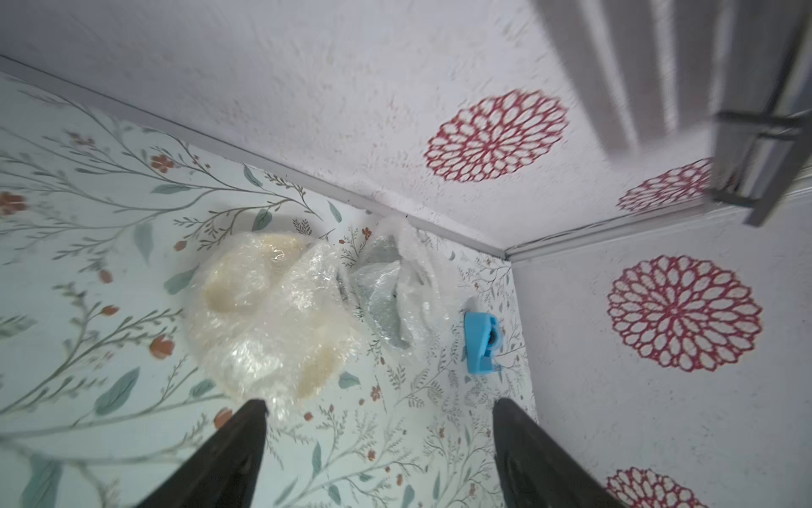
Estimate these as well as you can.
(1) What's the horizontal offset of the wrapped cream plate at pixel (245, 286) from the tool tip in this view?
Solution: Something like 5.2 in left.
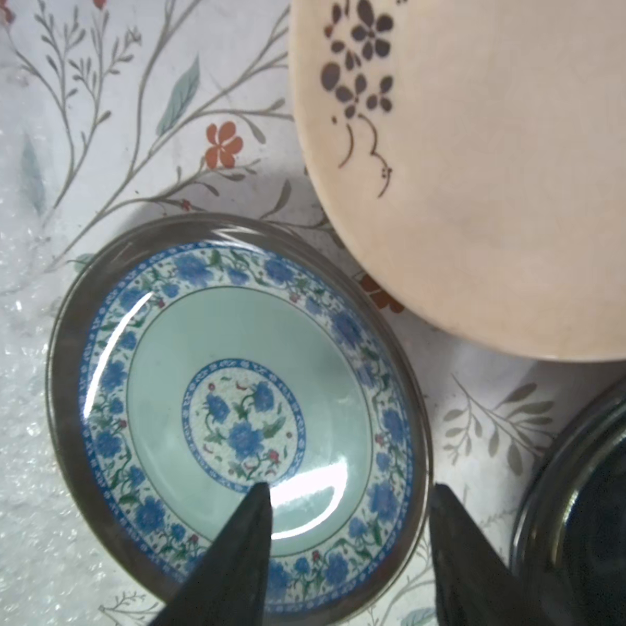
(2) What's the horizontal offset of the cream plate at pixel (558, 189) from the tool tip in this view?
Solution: Something like 2.4 in right.
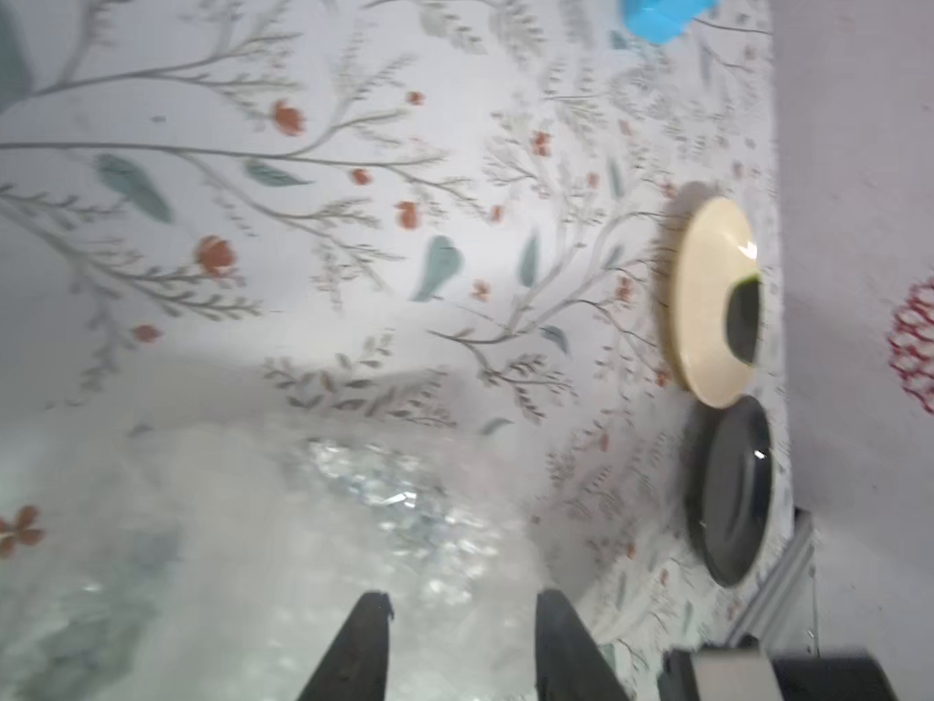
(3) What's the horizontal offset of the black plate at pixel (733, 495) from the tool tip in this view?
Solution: Something like 9.2 in right.
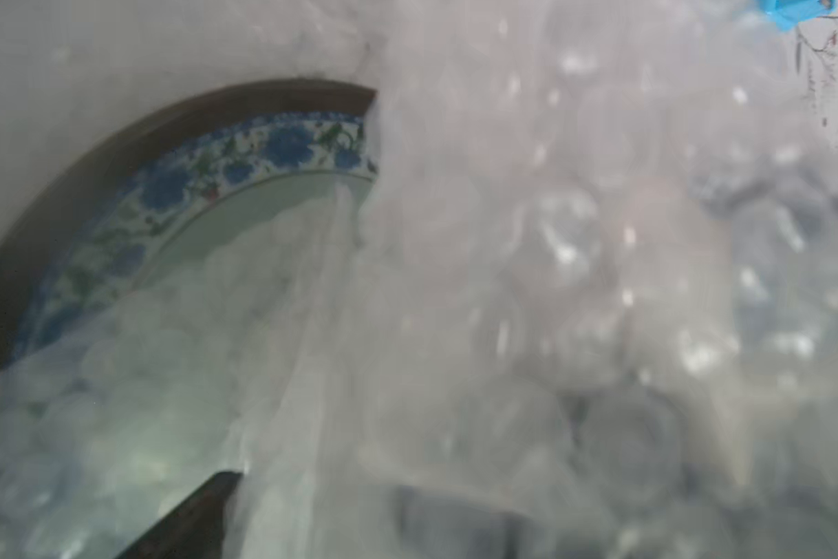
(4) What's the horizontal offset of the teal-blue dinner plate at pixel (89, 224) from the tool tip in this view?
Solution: Something like 3.4 in left.
